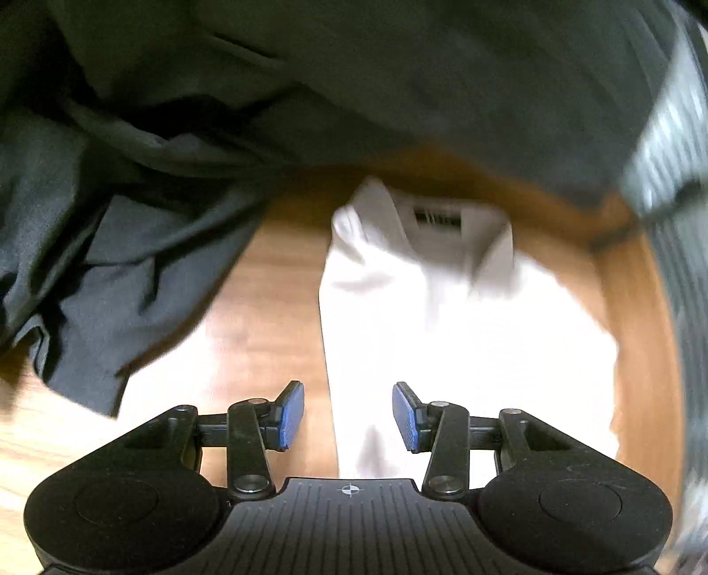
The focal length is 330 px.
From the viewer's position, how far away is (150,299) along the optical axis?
0.15m

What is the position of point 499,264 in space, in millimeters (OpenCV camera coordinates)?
(144, -40, 310)

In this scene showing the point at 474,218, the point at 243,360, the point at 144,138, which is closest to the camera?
the point at 144,138

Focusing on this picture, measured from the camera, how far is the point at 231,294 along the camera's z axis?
19.1cm

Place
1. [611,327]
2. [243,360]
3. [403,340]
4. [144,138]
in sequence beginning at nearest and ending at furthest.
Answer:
[144,138], [243,360], [403,340], [611,327]

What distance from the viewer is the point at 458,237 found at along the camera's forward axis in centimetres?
30.4

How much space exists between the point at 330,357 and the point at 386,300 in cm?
5.2

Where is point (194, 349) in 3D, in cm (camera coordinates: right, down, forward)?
(-9.1, 2.6, 17.1)

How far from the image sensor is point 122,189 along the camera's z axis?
148mm

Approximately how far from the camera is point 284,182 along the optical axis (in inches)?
9.04

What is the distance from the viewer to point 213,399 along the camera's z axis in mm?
168

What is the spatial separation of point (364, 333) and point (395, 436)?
2.91 inches

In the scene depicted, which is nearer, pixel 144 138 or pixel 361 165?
pixel 144 138

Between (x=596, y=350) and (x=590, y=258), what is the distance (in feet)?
0.61

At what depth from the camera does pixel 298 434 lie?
18.4 centimetres

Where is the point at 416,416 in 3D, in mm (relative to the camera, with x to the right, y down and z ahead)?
(21, 38, 106)

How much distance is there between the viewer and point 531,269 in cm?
35.2

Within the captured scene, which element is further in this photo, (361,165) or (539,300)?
(539,300)

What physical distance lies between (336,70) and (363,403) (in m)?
0.19

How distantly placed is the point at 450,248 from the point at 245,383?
0.21 meters

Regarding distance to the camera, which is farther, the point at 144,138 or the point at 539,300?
the point at 539,300

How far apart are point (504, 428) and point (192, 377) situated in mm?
157

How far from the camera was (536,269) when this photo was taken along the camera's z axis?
0.36 metres
